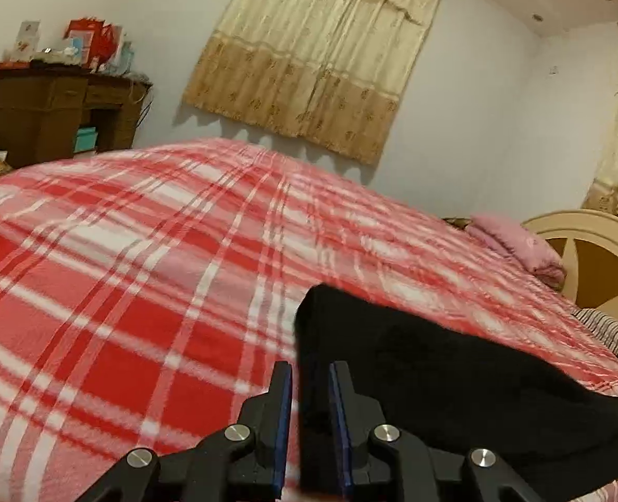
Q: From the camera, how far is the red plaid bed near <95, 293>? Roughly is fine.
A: That's 6 in.
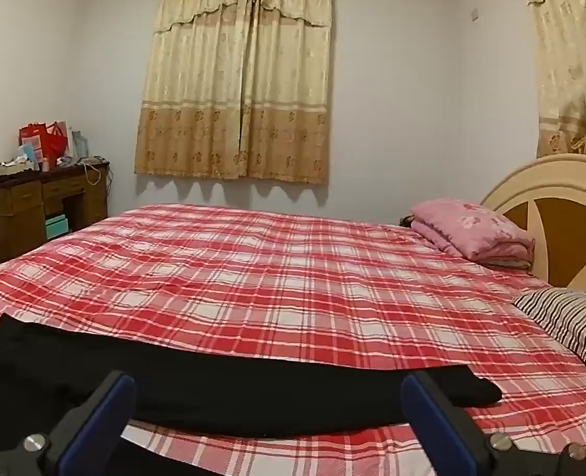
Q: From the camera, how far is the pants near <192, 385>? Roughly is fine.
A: That's 15 in.
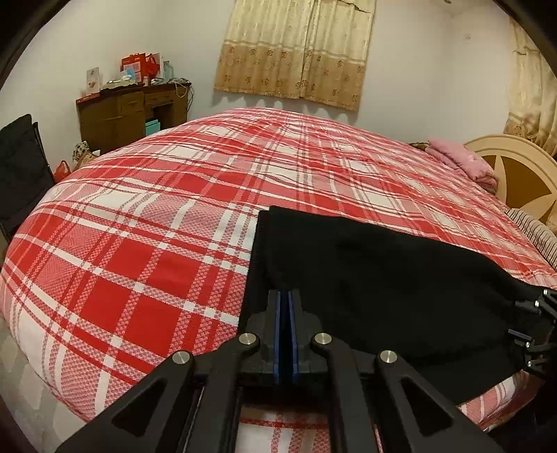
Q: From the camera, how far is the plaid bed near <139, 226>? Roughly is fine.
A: That's 6 in.
